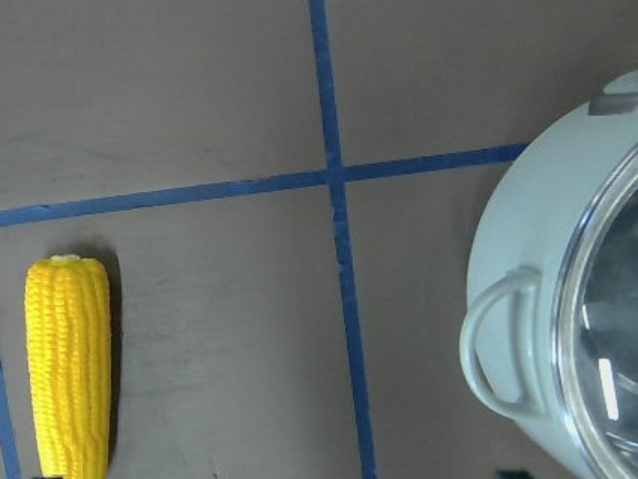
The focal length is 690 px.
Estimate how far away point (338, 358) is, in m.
0.461
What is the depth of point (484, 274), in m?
0.396
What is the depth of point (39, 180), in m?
0.453
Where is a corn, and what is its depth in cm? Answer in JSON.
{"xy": [66, 287], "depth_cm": 41.6}
